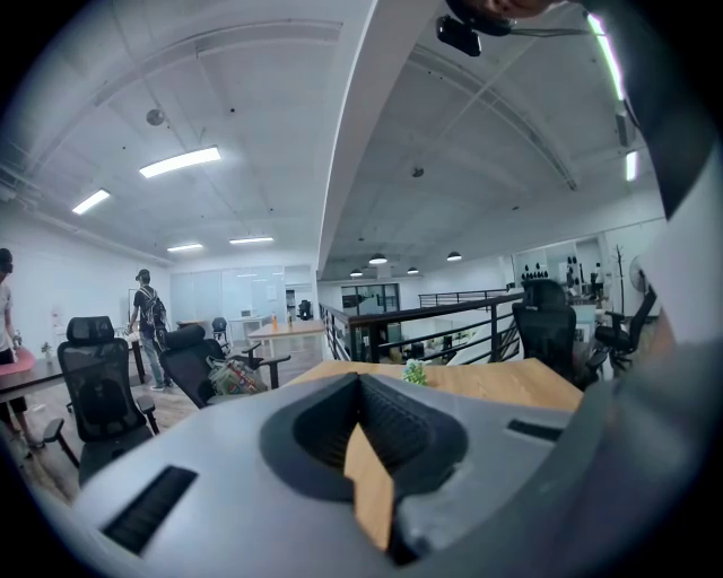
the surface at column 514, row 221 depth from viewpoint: 165.6 inches
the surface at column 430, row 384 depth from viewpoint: 24.2 inches
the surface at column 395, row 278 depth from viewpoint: 250.2 inches
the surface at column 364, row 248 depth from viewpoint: 240.8 inches
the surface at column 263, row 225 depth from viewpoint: 177.2 inches
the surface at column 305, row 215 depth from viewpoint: 174.8 inches
